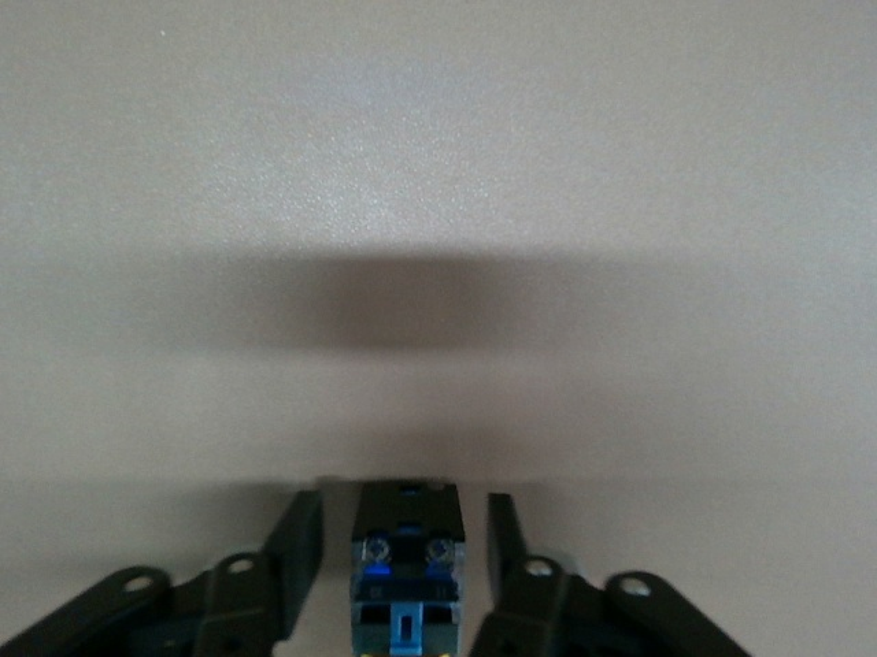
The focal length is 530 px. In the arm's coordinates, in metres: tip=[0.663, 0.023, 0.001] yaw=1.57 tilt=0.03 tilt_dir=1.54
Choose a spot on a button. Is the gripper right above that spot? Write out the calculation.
Button: pixel (406, 628)
Spot straight below the gripper: (407, 523)
Gap right in the picture ~ 0.000 m
Gap up in the picture ~ -0.015 m
Picture right, in the arm's axes = (cos(yaw), sin(yaw)) = (cos(1.57), sin(1.57)) = (0.001, 1.000)
Picture up, in the arm's axes = (-sin(yaw), cos(yaw)) = (-1.000, 0.001)
Move = gap right * picture right + gap up * picture up = 0.000 * (0.001, 1.000) + (-0.015) * (-1.000, 0.001) = (0.015, 0.000) m
New position = tip + move = (0.663, 0.023) + (0.015, 0.000) = (0.678, 0.023) m
Length of the move = sqrt(0.015**2 + 0.000**2) = 0.015 m
Lined up (within 0.02 m)? 0.015 < 0.02, so yes
